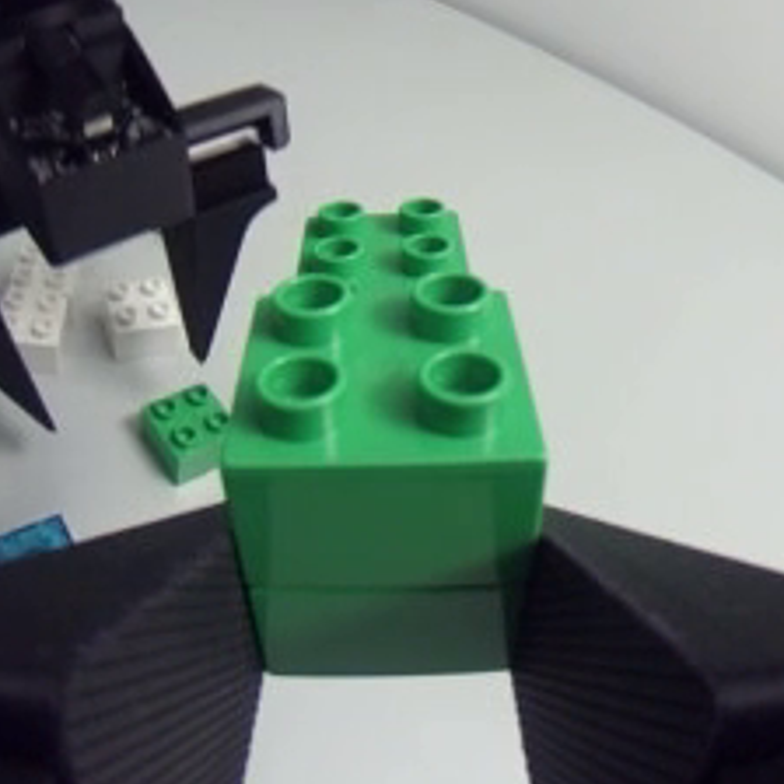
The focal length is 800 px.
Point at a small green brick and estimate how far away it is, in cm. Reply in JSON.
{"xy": [187, 418], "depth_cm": 31.5}
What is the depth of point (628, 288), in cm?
49.7
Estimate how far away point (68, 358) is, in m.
0.343
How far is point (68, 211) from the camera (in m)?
0.177
